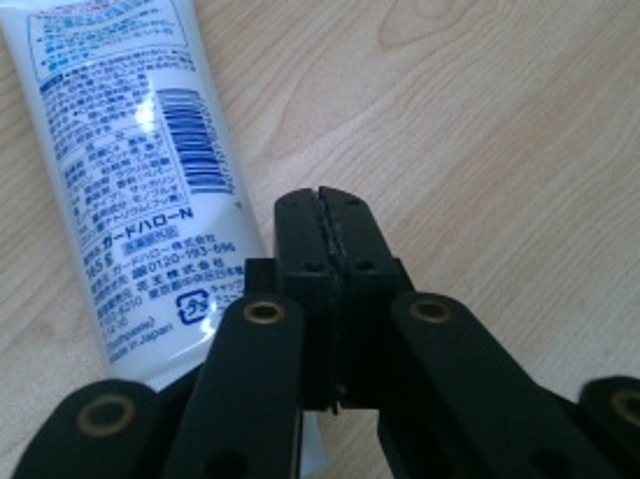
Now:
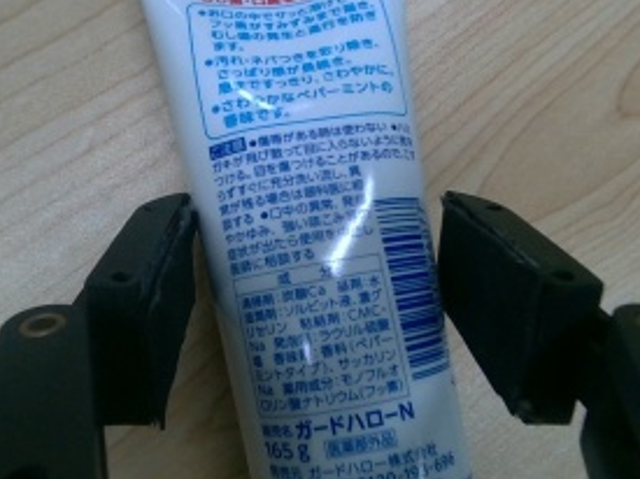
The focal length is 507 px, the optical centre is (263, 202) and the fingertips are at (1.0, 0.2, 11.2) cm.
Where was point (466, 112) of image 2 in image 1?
[262, 64]
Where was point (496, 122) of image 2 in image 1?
[287, 66]
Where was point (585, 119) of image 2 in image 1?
[356, 54]
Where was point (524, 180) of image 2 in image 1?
[318, 101]
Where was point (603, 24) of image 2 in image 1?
out of view
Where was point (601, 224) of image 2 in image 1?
[391, 122]
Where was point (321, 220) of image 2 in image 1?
[116, 107]
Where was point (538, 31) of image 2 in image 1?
[306, 5]
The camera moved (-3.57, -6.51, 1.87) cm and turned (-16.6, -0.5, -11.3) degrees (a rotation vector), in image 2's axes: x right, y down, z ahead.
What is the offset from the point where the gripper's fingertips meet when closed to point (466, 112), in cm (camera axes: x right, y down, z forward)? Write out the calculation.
In image 1: (262, 64)
Lens distortion: small
Corrected for the turn = (262, 64) rotated by (16.6, 0.5, 11.3) degrees = (313, -108)
Shift in y = -108 − 112 = -220 px
Pixels from centre = -108 − 202 = -310 px
Depth = (focal length × move down − pixels from centre × move ahead) / shift = (507 × (-6.51) − (-310) × 1.87) / (-220) = (-3300.57 − (-579.7)) / (-220) = -2720.87 / (-220) = 12.4 cm
Right of the camera = (x − centre x) × depth / focal length = (466 − 263) × 12.4 / 507 = 5.0 cm
Down from the camera = (y − centre y) × depth / focal length = (112 − 202) × 12.4 / 507 = -2.2 cm
Offset = (right, down, depth) − fingertips = (5.0, -2.2, 12.4) − (1.0, 0.2, 11.2) = (4.0, -2.4, 1.2) cm
Between the fingers? no
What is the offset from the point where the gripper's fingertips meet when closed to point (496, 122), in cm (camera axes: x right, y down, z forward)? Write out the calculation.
In image 1: (287, 66)
Lens distortion: small
Corrected for the turn = (287, 66) rotated by (16.6, 0.5, 11.3) degrees = (340, -100)
Shift in y = -100 − 122 = -222 px
Pixels from centre = -100 − 202 = -302 px
Depth = (focal length × move down − pixels from centre × move ahead) / shift = (507 × (-6.51) − (-302) × 1.87) / (-222) = (-3300.57 − (-564.74)) / (-222) = -2735.83 / (-222) = 12.3 cm
Right of the camera = (x − centre x) × depth / focal length = (496 − 263) × 12.3 / 507 = 5.7 cm
Down from the camera = (y − centre y) × depth / focal length = (122 − 202) × 12.3 / 507 = -1.9 cm
Offset = (right, down, depth) − fingertips = (5.7, -1.9, 12.3) − (1.0, 0.2, 11.2) = (4.7, -2.1, 1.1) cm
Between the fingers? no
